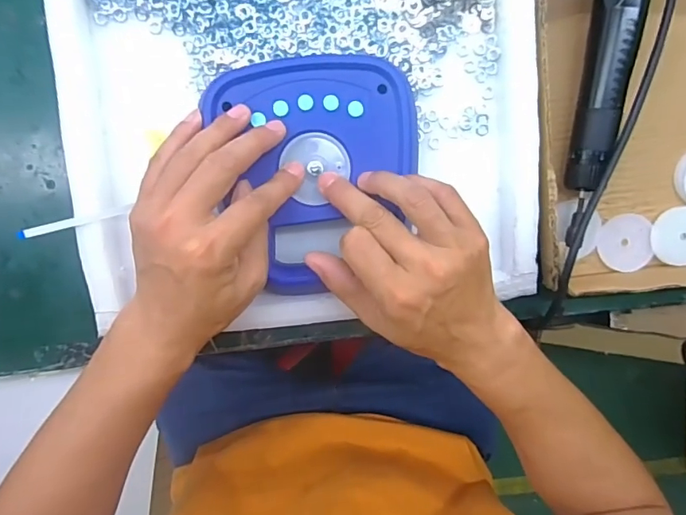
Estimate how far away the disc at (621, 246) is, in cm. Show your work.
Edges: (625, 213), (625, 272)
Real span ≈ 5.3 cm
Apparent span = 272 − 213 = 59 px
Focal length ≈ 470 px
Distance = focal length × real span / apparent span = 470 × 5.3 / 59 = 42.2 cm
